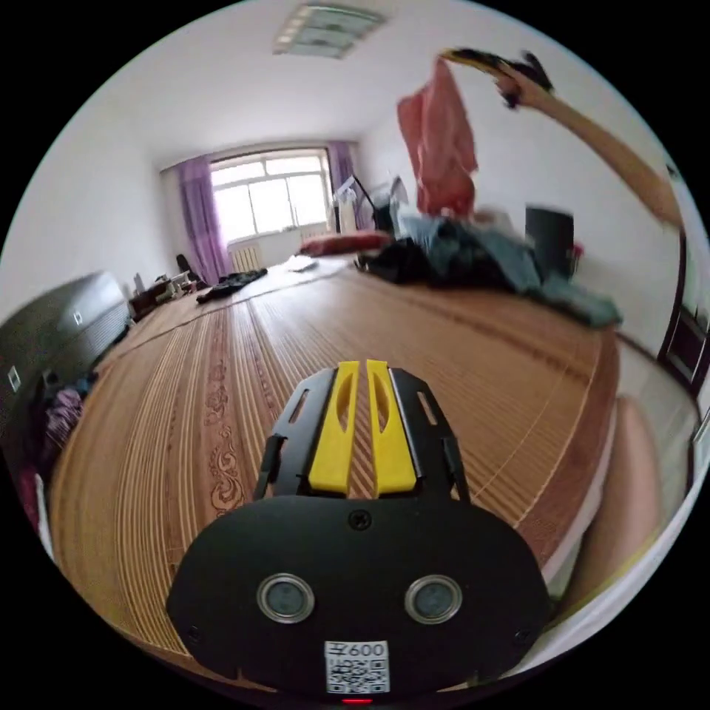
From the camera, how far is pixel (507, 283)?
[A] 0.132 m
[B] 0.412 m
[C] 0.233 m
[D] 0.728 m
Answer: D
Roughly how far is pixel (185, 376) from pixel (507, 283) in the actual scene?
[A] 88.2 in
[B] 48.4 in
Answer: B
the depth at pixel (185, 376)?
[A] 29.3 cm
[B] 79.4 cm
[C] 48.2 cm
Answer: C
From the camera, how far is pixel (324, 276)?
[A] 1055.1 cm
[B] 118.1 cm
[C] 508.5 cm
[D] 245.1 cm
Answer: B
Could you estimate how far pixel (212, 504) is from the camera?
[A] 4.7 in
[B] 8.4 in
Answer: B
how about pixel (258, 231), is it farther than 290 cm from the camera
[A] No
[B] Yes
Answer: B
